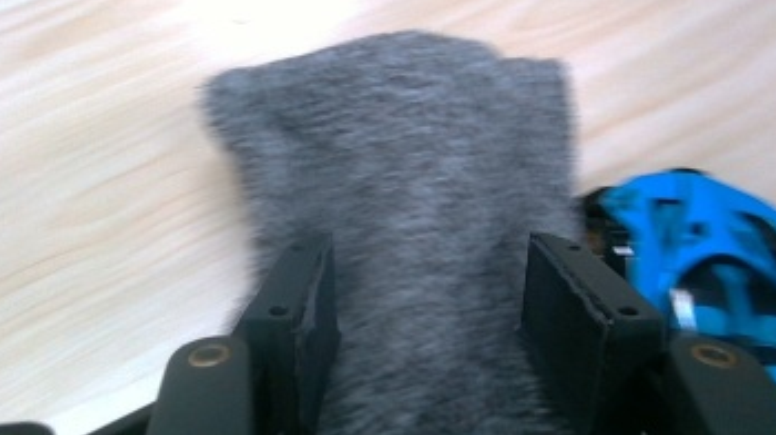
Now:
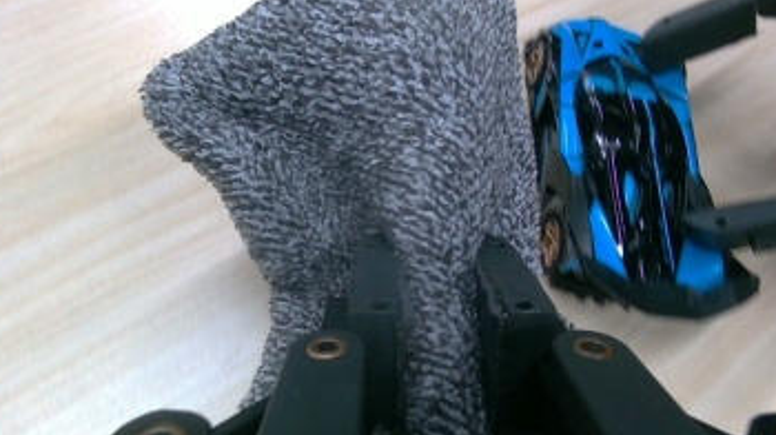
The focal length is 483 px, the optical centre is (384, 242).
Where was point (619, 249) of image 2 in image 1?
out of view
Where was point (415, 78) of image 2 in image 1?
moved
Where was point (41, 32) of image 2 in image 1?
out of view
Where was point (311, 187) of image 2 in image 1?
moved
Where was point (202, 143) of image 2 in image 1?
moved
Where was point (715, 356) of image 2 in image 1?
out of view
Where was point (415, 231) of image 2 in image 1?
moved
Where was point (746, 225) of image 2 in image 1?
moved
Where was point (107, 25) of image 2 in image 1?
out of view
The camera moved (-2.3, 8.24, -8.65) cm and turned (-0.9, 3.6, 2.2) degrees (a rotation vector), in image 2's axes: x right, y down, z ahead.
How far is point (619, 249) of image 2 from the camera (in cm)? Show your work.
Match in image 1: out of view, so can't triangulate
Estimated depth: about 17.4 cm
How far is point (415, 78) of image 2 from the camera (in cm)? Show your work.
Match in image 1: it moved, so can't triangulate
Estimated depth: about 9.0 cm
